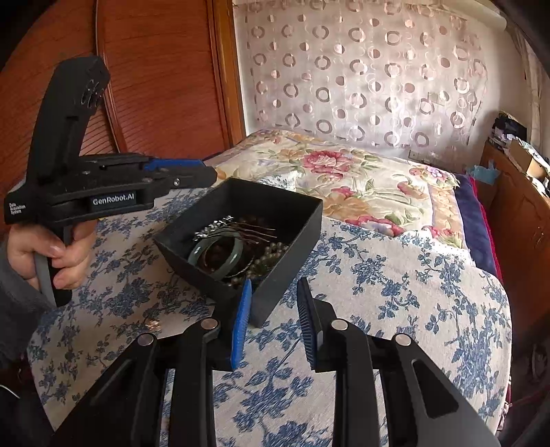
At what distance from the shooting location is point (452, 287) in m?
0.17

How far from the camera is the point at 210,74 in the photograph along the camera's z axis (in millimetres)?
955

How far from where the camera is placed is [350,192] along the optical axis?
816 mm

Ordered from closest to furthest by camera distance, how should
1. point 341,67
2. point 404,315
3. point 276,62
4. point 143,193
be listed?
point 143,193 → point 404,315 → point 341,67 → point 276,62

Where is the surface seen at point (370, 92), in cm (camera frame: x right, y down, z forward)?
(83.7, -120.3, 140.0)

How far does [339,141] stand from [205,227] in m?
1.96

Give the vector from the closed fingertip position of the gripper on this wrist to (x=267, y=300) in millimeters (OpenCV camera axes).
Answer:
(-6, 17, 33)

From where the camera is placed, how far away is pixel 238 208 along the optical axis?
10.65 inches

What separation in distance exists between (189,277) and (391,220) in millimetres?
696

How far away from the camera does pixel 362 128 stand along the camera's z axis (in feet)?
5.44

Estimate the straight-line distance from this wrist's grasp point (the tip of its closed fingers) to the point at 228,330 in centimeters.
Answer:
5.7

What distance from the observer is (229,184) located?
261 millimetres

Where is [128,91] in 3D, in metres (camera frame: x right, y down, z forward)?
(-0.626, -0.604, 0.599)

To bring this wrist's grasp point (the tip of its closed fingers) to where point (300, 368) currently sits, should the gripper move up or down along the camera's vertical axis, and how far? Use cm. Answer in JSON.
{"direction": "down", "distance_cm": 7.3}

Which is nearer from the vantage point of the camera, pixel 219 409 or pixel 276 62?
pixel 219 409

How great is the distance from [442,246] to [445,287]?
519 mm

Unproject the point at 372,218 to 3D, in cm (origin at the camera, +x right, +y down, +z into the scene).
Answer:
(34.0, -4.5, 67.6)

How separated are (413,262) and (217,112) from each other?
4.333ft

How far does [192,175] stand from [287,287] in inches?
5.15

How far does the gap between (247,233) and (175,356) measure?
0.19 metres

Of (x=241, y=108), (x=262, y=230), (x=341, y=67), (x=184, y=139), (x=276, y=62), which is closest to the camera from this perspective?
(x=262, y=230)

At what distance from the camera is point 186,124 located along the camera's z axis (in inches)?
38.37

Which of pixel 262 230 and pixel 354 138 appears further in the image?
pixel 354 138

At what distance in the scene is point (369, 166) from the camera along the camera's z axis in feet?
3.27

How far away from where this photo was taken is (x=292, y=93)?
173.4 centimetres

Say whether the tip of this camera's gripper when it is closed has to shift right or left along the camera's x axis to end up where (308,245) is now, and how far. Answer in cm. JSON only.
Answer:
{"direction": "right", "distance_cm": 3.4}

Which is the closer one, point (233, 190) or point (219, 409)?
point (219, 409)
